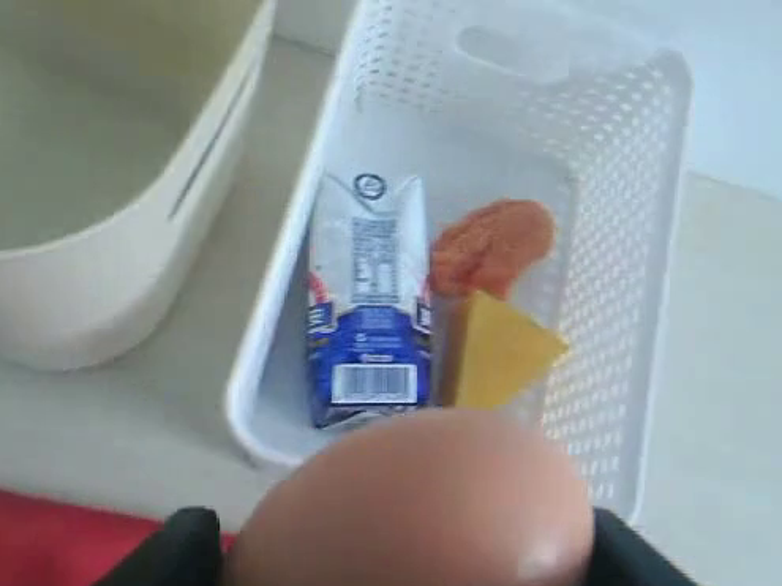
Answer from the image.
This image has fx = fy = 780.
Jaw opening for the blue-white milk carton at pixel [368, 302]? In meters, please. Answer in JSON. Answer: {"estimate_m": 0.050}
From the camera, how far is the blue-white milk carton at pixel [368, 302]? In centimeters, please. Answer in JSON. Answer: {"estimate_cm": 30.9}
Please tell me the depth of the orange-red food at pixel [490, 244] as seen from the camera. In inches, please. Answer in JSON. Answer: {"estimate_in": 14.0}
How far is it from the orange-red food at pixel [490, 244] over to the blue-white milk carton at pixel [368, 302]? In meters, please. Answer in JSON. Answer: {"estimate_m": 0.077}
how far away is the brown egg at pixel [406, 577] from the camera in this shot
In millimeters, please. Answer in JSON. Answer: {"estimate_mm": 91}
